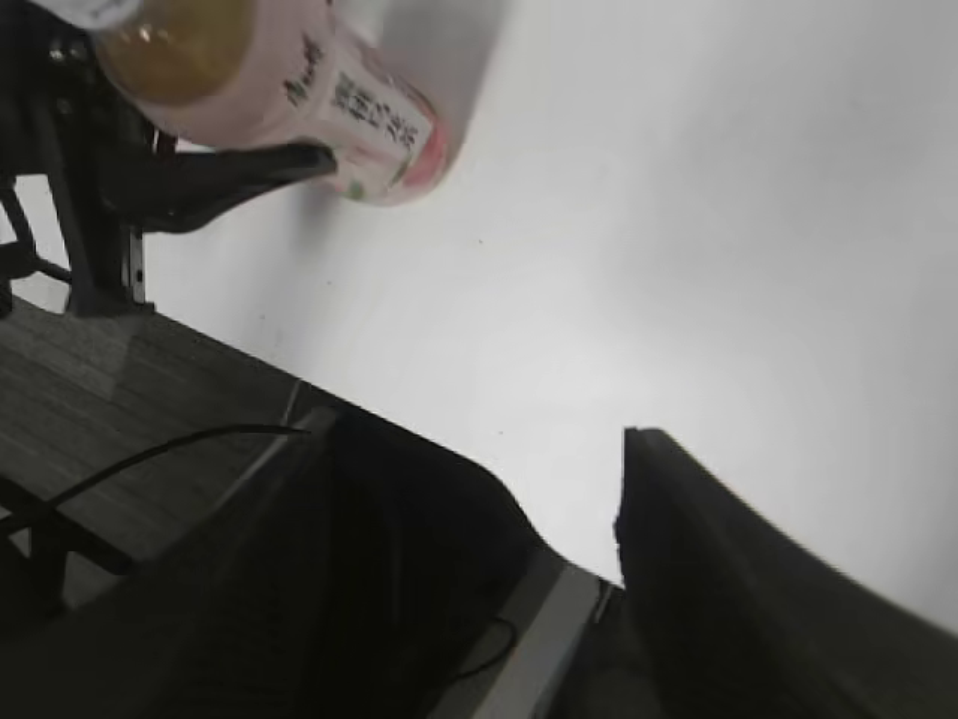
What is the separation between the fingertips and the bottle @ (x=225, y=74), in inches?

My estimate: 5.3 in.

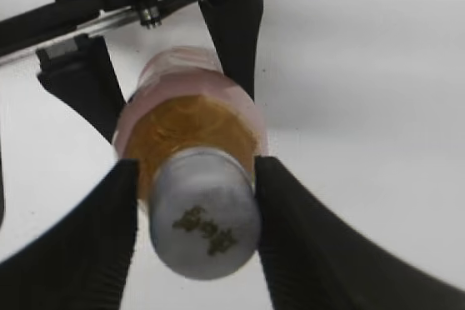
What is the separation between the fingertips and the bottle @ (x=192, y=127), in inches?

My estimate: 0.8 in.

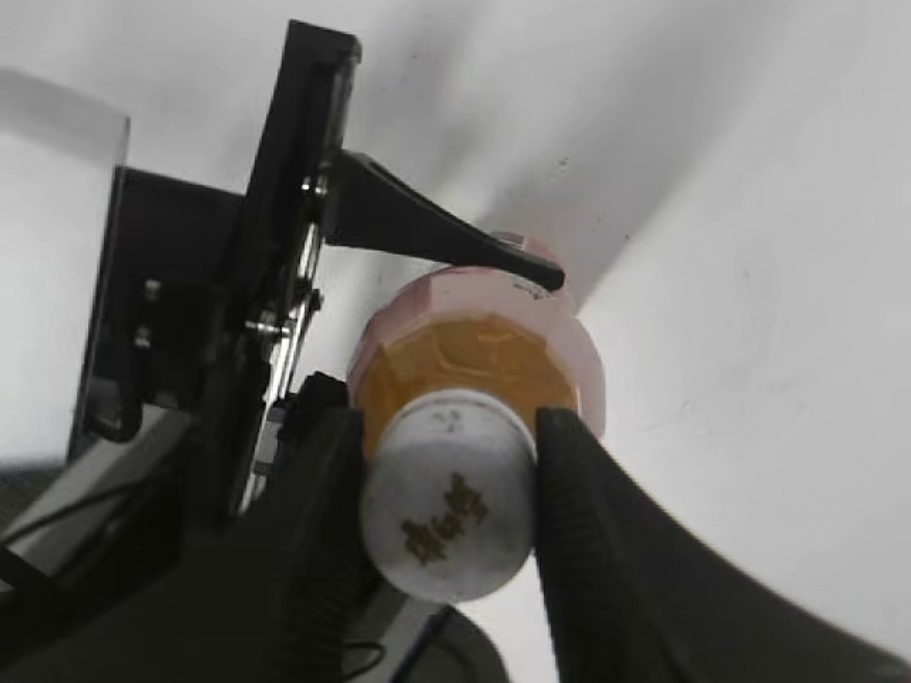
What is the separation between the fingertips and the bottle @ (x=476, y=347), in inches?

My estimate: 1.1 in.

